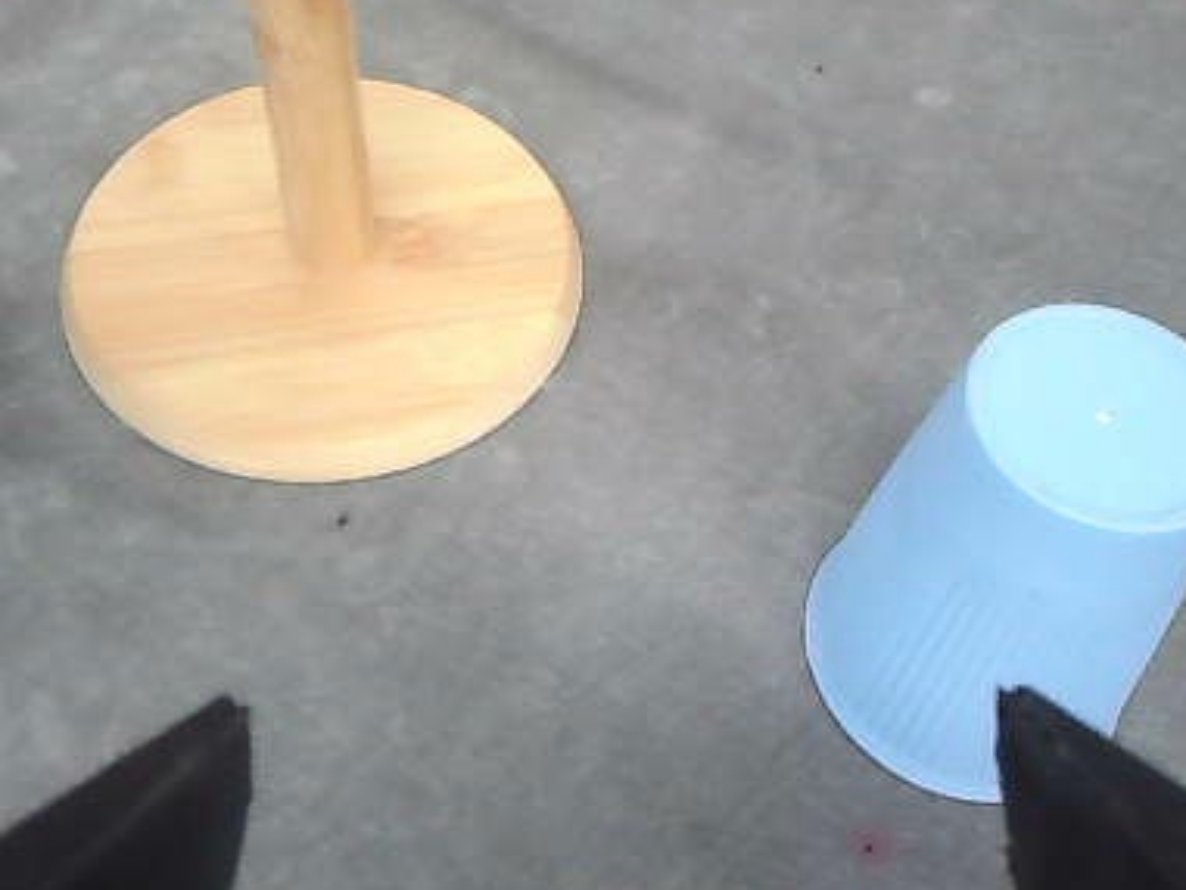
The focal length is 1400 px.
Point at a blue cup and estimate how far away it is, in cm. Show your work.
Location: (1028, 539)
Endpoints: (900, 458), (1156, 640)
Size in the image = sqrt((1156 - 900)**2 + (640 - 458)**2) = 314 px
Real size ~ 6.7 cm
Distance = focal length * real size / size in the image = 1400 * 6.7 / 314 = 29.9 cm
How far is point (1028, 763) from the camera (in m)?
0.116
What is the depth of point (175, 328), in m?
0.396
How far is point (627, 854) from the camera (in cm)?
33.3
